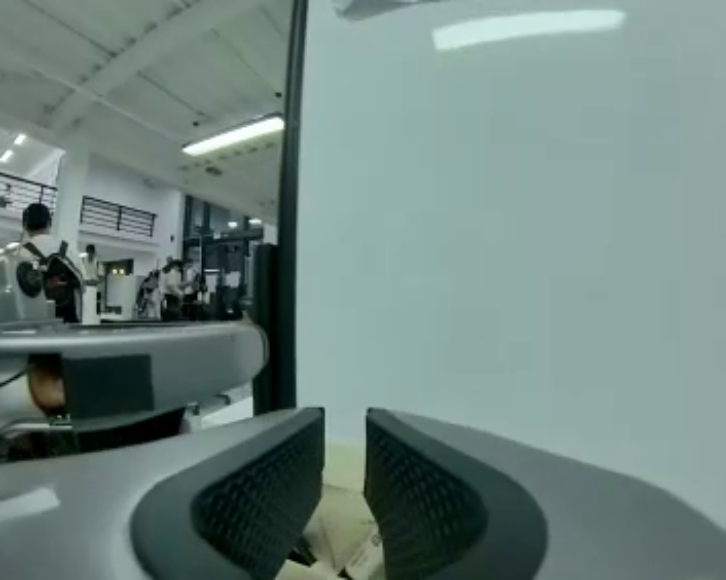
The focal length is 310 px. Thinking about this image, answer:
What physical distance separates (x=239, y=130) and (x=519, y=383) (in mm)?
2810

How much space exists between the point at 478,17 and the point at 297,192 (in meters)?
0.231

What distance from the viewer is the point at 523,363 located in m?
0.205

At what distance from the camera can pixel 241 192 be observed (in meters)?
3.135

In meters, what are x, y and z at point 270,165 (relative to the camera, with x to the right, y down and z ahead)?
(-0.989, -1.328, 3.077)

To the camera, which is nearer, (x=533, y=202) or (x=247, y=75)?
(x=533, y=202)

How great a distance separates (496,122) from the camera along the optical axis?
21.1 cm

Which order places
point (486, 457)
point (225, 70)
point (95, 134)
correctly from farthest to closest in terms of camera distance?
point (95, 134) → point (225, 70) → point (486, 457)

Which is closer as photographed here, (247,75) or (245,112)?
(247,75)

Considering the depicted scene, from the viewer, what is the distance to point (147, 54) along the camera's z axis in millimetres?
1445

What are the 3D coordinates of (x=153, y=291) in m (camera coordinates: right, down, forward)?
(-2.267, 0.036, 2.969)

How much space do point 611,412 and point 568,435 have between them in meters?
0.035

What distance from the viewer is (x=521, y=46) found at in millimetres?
201

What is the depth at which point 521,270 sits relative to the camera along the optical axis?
0.206m

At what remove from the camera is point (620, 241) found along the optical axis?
0.603ft

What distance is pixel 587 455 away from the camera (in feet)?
0.610

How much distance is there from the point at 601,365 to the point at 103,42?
2886 mm

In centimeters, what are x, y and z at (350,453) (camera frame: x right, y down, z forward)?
(-0.8, 11.2, 20.0)

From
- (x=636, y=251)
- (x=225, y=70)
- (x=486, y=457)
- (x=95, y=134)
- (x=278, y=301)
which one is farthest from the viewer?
(x=95, y=134)

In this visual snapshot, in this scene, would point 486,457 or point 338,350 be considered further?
point 338,350

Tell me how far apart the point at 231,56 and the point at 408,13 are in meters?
2.323

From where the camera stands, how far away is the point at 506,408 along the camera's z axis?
20.7 centimetres

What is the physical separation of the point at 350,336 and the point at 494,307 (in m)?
0.110
